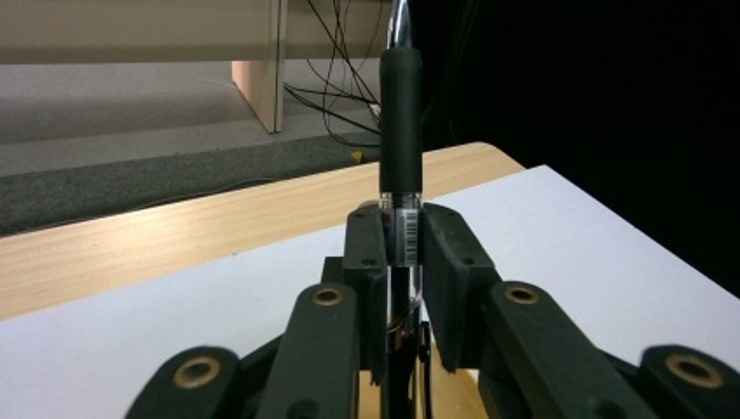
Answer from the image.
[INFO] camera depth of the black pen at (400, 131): 0.08 m.
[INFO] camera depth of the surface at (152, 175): 1.35 m.
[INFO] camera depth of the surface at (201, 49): 1.36 m.
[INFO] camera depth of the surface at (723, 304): 0.34 m.
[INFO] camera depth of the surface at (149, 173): 1.35 m.
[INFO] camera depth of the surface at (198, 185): 1.35 m.
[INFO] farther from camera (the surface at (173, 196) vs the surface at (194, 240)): The surface at (173, 196).
